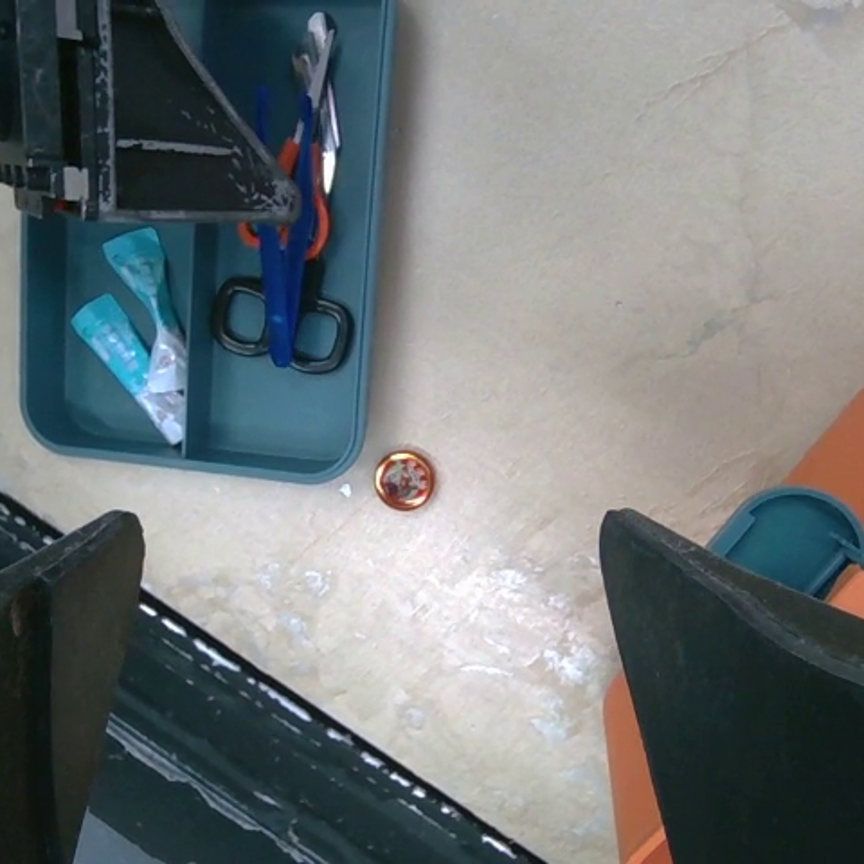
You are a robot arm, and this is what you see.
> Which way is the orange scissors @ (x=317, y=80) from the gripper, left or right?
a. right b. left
b
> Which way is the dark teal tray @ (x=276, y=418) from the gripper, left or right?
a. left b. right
a
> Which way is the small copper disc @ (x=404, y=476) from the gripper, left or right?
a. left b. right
b
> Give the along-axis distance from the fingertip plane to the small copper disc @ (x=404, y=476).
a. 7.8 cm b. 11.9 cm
b
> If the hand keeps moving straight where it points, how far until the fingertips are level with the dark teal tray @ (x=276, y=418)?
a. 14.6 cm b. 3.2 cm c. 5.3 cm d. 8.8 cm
a
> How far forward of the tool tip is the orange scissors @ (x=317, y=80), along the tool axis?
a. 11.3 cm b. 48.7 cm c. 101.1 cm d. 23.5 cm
d
